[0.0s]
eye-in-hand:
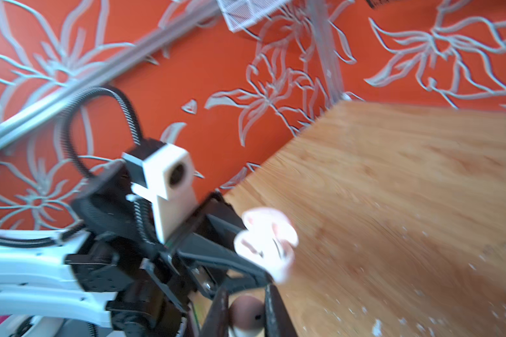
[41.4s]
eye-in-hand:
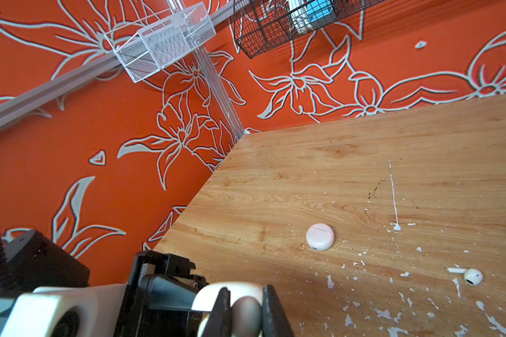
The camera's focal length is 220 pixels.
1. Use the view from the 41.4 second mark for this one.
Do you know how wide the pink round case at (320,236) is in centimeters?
Looks like 5.0 cm.
